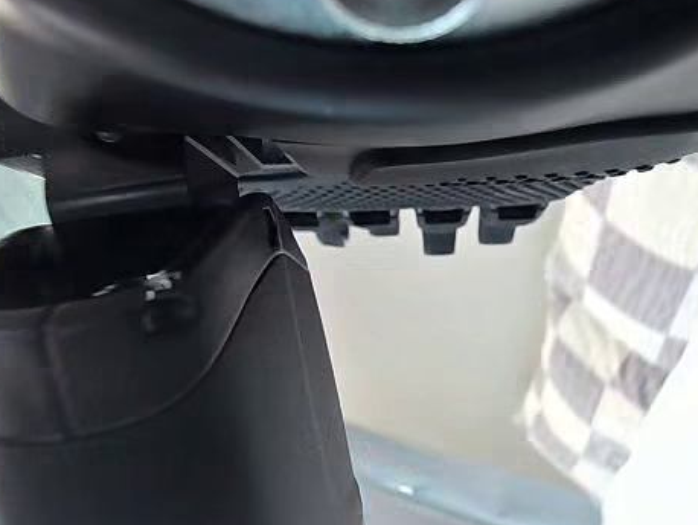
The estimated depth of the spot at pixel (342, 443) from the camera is 0.098 m.
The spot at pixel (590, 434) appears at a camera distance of 0.834 m.
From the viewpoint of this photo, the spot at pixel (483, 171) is 0.075 m away.
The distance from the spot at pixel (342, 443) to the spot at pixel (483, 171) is 0.062 m.
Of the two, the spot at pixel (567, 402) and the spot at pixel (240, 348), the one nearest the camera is the spot at pixel (240, 348).
